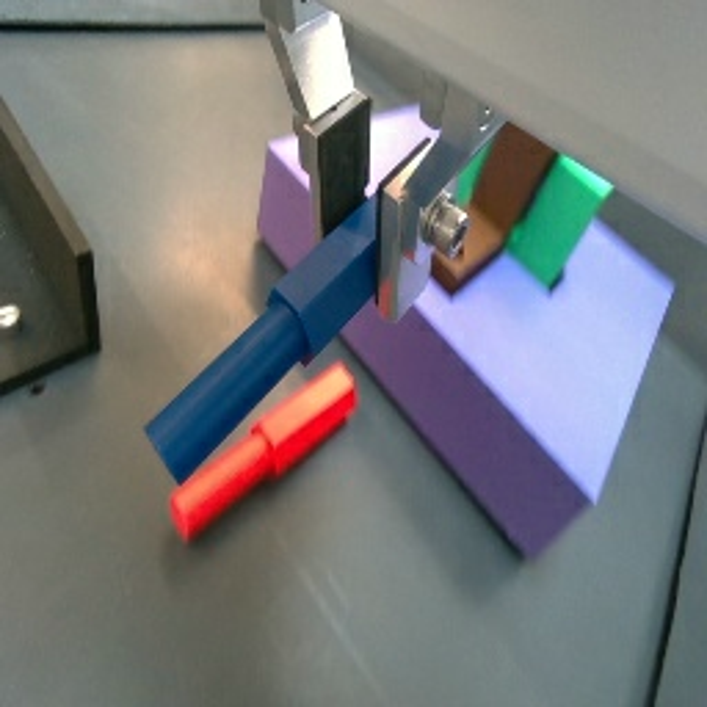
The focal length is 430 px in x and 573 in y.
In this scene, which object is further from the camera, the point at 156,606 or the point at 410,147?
the point at 410,147

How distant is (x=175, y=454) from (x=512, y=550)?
0.619ft

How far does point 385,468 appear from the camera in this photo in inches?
9.20

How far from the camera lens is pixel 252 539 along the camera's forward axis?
0.628 feet

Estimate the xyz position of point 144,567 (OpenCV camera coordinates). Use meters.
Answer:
(-0.081, 0.065, 0.173)

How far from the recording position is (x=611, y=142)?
0.199ft

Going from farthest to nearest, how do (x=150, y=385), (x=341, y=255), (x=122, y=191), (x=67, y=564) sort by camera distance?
1. (x=122, y=191)
2. (x=150, y=385)
3. (x=67, y=564)
4. (x=341, y=255)

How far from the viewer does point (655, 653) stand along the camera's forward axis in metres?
0.225

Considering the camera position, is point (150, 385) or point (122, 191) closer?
point (150, 385)

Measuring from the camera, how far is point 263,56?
466 millimetres

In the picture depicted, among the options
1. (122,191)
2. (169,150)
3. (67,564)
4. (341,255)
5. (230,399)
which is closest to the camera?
(230,399)

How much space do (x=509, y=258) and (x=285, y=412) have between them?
172 mm

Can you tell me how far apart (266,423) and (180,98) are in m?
0.274

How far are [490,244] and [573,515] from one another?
126 millimetres

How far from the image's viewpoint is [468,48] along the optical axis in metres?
0.072

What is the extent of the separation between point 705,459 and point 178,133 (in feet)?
1.445

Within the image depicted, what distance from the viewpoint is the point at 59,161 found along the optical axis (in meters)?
0.281

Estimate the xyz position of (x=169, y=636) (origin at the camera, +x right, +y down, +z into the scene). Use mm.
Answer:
(-67, 81, 163)

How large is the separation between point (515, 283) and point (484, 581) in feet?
0.445

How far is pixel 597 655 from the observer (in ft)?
0.701

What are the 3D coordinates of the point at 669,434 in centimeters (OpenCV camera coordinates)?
(25.1, 4.8, 33.1)

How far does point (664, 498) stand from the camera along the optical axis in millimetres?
291

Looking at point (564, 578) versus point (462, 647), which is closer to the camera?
point (462, 647)
